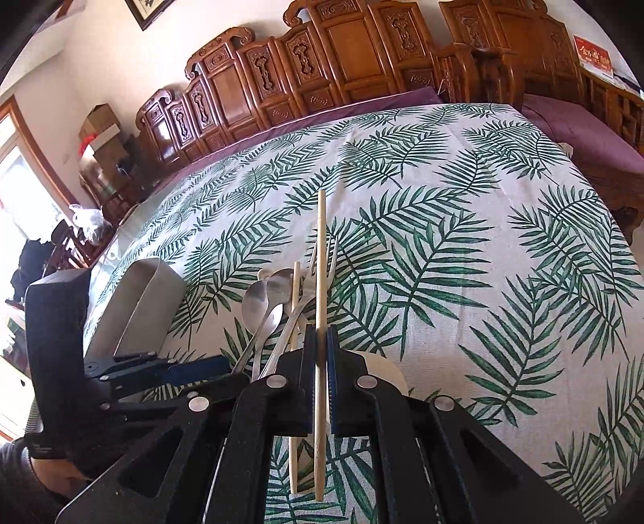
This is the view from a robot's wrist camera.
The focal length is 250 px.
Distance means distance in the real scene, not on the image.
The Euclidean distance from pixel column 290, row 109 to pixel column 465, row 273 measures 1.22 m.
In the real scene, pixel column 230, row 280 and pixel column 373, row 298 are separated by 0.16 m, point to point.
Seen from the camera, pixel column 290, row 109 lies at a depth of 1.04 m.
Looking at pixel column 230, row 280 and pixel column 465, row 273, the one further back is pixel column 230, row 280.
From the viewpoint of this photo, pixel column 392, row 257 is 0.21 m away.
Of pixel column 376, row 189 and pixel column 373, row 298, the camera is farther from pixel column 376, row 189.
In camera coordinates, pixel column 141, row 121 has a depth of 1.27 m.
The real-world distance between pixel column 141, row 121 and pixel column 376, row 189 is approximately 2.07 m.
